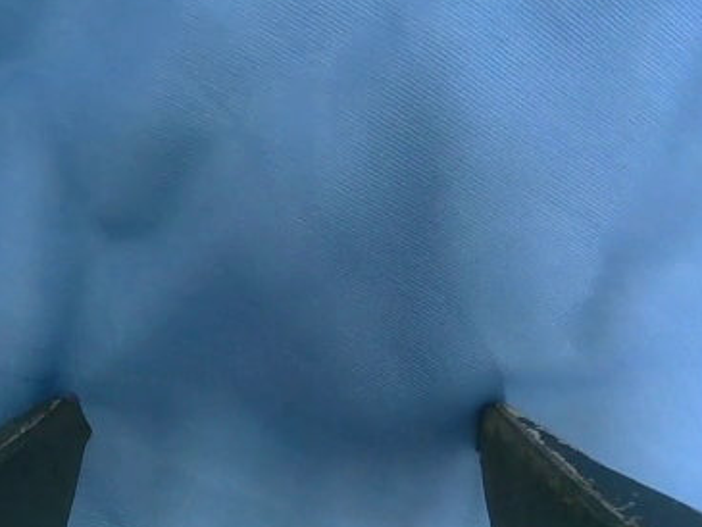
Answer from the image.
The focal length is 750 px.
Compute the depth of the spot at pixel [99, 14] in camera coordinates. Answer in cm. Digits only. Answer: 13.6
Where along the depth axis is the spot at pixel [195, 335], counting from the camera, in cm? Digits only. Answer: 14.8
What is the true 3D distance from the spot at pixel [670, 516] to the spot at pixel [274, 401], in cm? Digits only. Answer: 8.1
